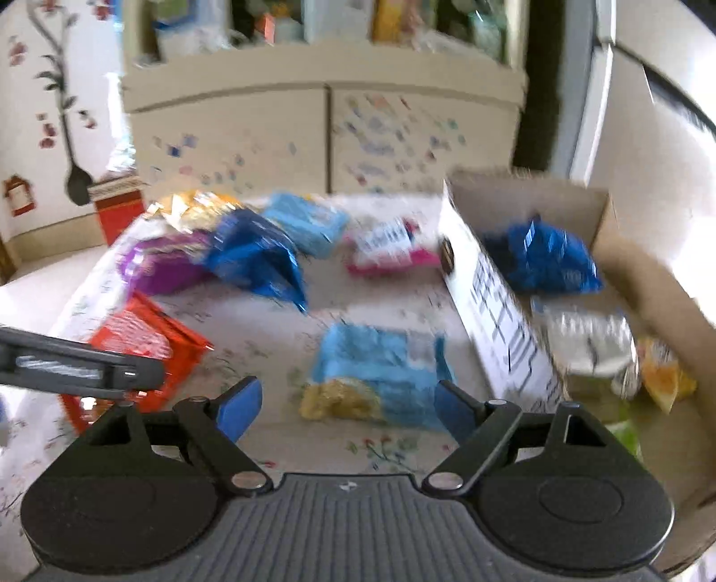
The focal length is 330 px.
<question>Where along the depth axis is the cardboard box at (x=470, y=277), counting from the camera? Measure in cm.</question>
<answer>About 21.0 cm.</answer>
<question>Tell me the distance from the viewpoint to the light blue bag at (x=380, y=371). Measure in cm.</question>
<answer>The light blue bag at (x=380, y=371) sits about 17.7 cm away.</answer>
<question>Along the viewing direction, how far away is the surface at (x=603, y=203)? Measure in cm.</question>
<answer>25.5 cm or so.</answer>
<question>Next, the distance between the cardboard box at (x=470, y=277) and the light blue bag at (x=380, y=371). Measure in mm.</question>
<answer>Around 90 mm, point to point.</answer>
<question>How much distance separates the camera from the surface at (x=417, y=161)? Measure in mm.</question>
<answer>407 mm or so.</answer>
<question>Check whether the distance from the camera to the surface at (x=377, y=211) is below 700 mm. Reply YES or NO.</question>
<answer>YES.</answer>
